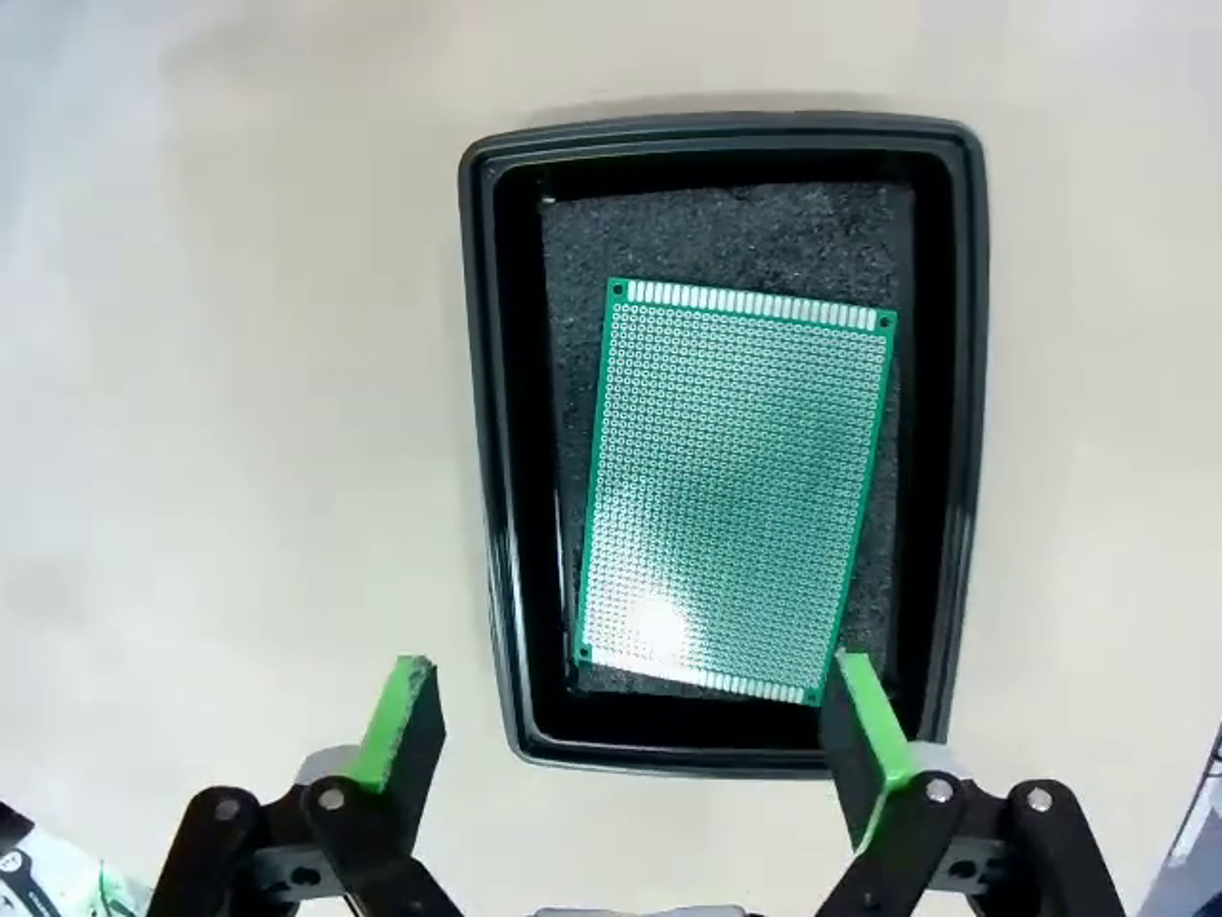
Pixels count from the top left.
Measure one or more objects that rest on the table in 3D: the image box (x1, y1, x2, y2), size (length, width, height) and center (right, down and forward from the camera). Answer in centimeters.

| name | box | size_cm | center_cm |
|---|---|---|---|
| black plastic tray | [458, 113, 987, 778] | [19.1, 13.8, 2.8] | [3.3, 0.3, 19.2] |

